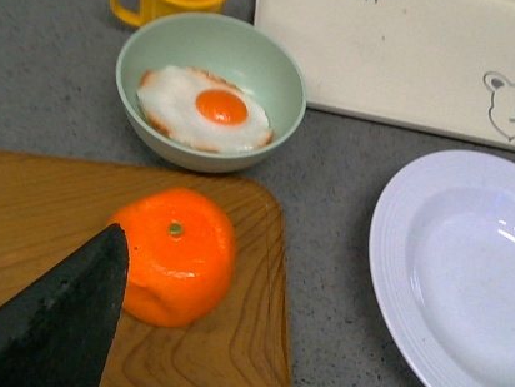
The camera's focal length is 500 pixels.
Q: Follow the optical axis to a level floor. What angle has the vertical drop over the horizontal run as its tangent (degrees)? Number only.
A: 55
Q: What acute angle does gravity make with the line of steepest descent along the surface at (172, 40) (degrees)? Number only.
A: 26
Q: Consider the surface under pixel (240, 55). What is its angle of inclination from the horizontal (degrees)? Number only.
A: 60
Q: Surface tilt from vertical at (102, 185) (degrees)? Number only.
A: 89
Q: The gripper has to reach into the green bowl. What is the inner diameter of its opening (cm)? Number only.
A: 12.9
